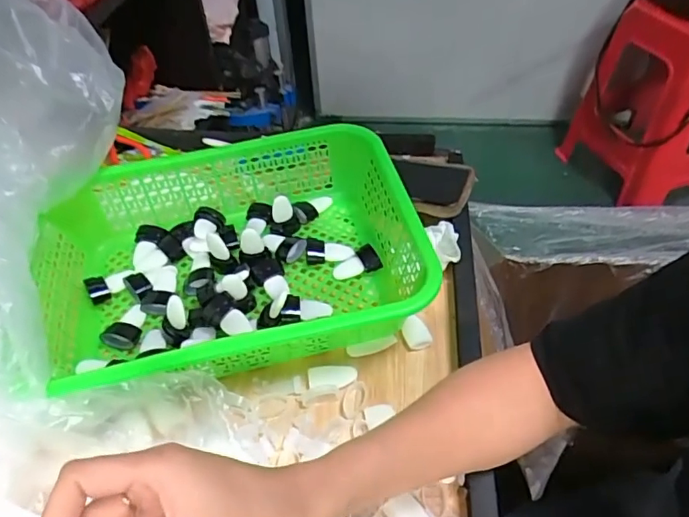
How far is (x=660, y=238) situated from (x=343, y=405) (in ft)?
1.74

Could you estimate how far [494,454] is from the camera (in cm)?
35.6

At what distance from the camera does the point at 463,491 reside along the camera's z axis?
0.39 metres

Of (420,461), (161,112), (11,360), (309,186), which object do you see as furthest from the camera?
(161,112)

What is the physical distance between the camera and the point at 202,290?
51.1 cm

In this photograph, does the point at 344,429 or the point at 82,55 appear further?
the point at 82,55

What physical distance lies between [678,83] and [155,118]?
4.333 feet

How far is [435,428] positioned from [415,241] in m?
0.19

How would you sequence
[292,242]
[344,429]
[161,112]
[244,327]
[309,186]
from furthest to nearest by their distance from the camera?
[161,112]
[309,186]
[292,242]
[244,327]
[344,429]

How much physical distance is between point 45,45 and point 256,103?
3.715 feet

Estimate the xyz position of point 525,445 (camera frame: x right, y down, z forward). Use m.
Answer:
(0.129, 0.133, 0.367)

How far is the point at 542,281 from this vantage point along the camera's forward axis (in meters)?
0.68

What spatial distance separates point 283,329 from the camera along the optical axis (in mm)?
404

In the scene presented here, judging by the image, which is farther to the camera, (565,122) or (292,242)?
(565,122)

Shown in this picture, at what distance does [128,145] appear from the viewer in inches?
29.92

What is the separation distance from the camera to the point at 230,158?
1.925 ft

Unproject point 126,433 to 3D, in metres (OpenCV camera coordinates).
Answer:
(-0.168, 0.136, 0.408)

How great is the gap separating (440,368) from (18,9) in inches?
19.75

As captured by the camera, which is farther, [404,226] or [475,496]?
[404,226]

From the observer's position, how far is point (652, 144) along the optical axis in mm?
1403

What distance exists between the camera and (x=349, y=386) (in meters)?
0.46

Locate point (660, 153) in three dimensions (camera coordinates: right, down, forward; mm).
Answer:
(860, -284, 1401)

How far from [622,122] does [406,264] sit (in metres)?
1.71
